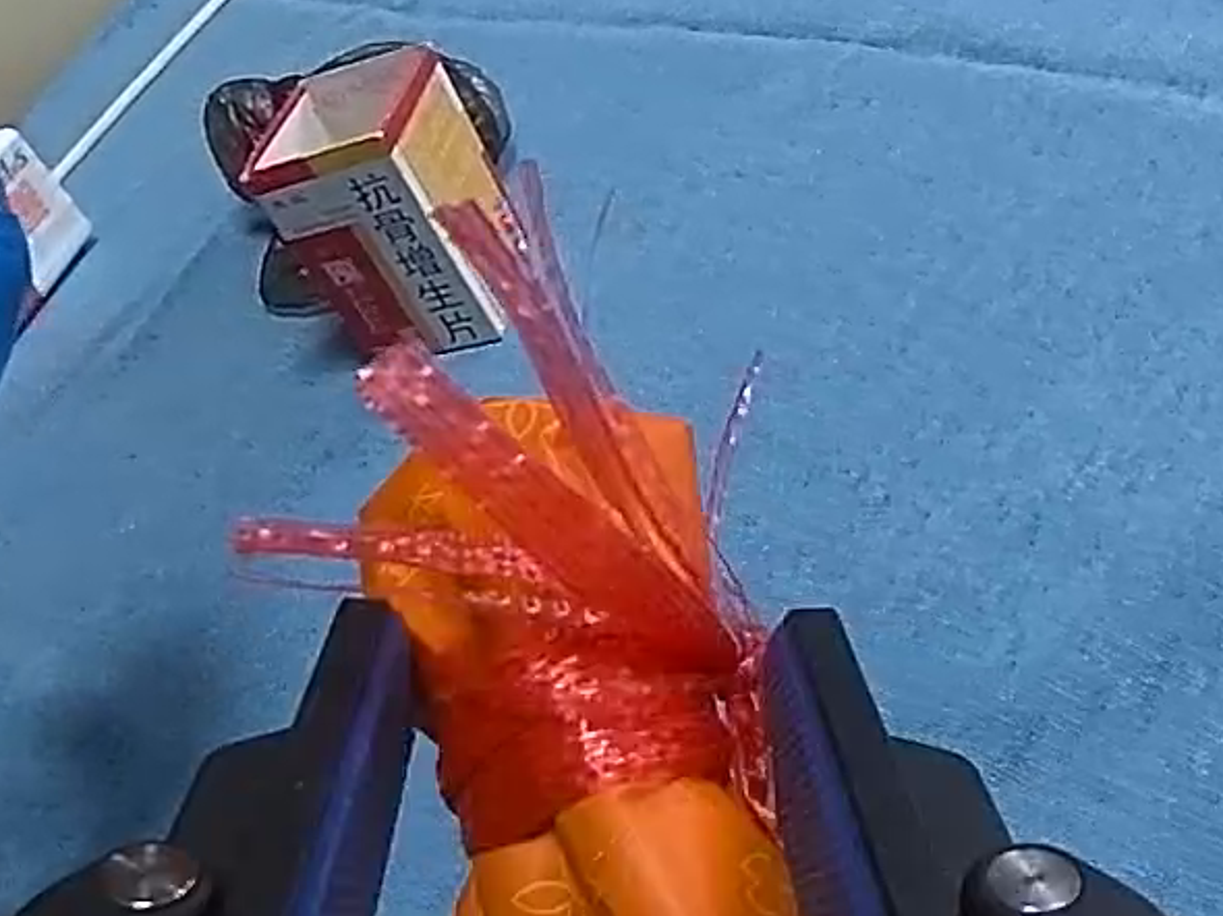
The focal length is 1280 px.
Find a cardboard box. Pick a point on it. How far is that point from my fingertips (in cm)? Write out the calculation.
Where the fingertips would meet: at (582, 649), depth ~ 12.9 cm
Cardboard box: at (361, 170), depth ~ 34.9 cm
Ahead = object depth - fingertip depth = 34.9 - 12.9 = 22.0 cm
Right of the fingertips ~ -5.9 cm
Down from the fingertips ~ -7.2 cm
Straight-line distance = sqrt(ahead**2 + right**2 + down**2) = sqrt(22.0**2 + (-5.9)**2 + (-7.2)**2) = 23.9 cm
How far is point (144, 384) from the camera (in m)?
0.458
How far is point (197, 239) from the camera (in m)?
0.523
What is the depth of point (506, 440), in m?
0.127
